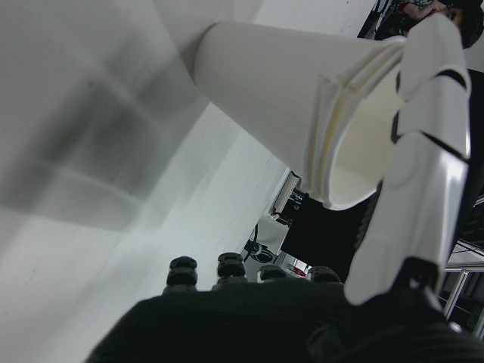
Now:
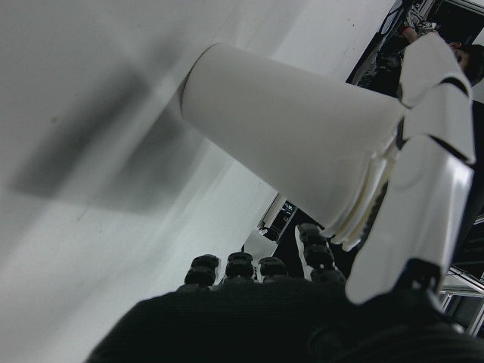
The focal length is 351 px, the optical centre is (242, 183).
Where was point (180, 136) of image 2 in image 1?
[192, 108]
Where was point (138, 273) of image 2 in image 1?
[161, 243]
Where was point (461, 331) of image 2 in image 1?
on the gripper
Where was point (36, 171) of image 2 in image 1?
[74, 134]
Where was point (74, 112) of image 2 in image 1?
[102, 80]
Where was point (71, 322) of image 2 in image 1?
[106, 285]
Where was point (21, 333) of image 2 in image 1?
[65, 289]
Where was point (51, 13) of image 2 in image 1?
out of view
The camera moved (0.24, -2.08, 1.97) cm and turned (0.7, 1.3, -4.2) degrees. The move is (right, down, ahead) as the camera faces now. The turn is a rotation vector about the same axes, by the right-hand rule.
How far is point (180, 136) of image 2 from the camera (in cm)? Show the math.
In image 1: (192, 108)
Lens distortion: small
With the camera's turn undone = (192, 108) rotated by (-0.7, -1.3, 4.2) degrees = (189, 108)
Disparity in y = 108 - 136 = -28 px
Pixels from centre = 108 - 183 = -75 px
Depth = (focal length × move down - pixels from centre × move ahead) / disparity = (351 × (-2.08) - (-75) × 1.97) / (-28) = (-730.08 - (-147.75)) / (-28) = -582.33 / (-28) = 20.8 cm
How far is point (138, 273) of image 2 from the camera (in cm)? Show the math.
In image 1: (161, 243)
Lens distortion: small
With the camera's turn undone = (161, 243) rotated by (-0.7, -1.3, 4.2) degrees = (148, 241)
Disparity in y = 241 - 273 = -32 px
Pixels from centre = 241 - 183 = 58 px
Depth = (focal length × move down - pixels from centre × move ahead) / disparity = (351 × (-2.08) - 58 × 1.97) / (-32) = (-730.08 - 114.26) / (-32) = -844.34 / (-32) = 26.4 cm
